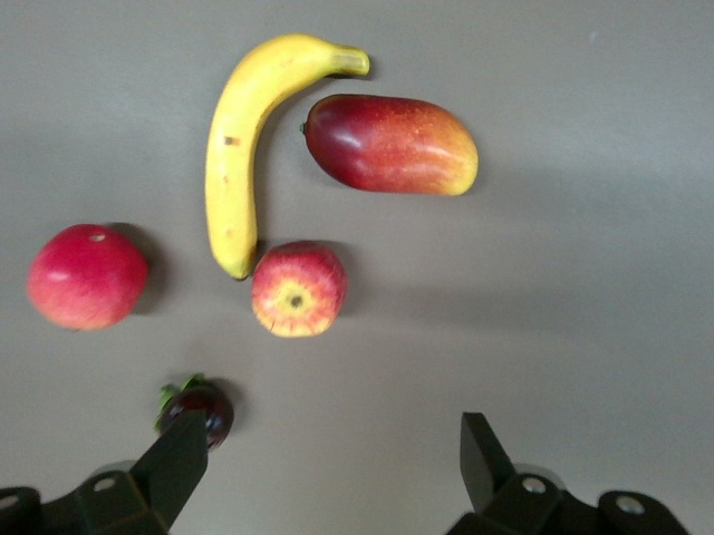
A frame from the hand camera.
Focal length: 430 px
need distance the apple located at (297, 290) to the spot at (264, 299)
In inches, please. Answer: approx. 0.9 inches
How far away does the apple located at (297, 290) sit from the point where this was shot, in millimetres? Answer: approx. 297 millimetres
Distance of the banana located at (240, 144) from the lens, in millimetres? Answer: approx. 299 millimetres
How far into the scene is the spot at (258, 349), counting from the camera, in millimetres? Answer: approx. 380 millimetres
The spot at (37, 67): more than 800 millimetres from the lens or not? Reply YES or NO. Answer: NO
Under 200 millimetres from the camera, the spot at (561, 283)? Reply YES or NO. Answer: NO
